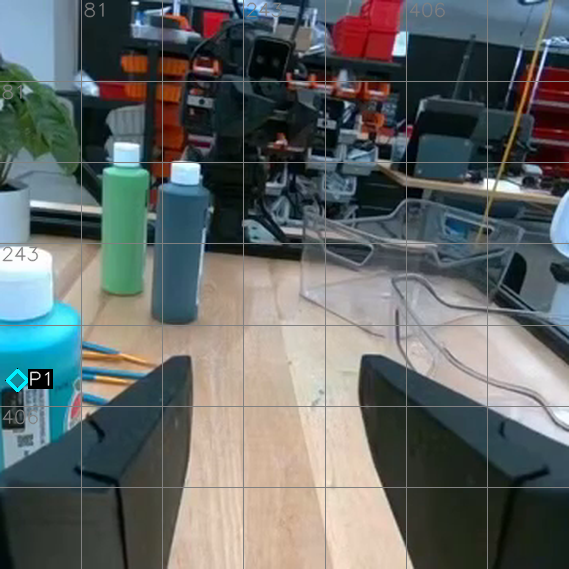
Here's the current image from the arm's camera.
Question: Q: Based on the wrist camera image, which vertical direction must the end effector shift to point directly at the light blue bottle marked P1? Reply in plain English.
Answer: I'd say down.

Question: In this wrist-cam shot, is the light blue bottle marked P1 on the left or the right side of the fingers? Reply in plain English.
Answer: Looks like left.

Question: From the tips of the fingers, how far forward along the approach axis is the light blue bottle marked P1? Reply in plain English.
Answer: Roughly 7.4 centimetres ahead of the tips.

